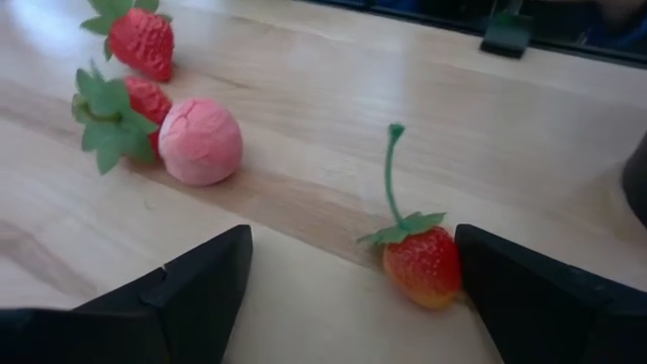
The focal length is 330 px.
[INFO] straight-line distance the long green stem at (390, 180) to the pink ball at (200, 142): 0.08 m
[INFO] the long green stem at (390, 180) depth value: 0.14 m
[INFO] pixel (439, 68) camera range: 0.20 m
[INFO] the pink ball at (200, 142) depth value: 0.12 m
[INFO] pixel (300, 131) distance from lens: 0.16 m
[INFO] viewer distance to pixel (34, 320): 0.04 m
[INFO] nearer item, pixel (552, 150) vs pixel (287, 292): pixel (287, 292)
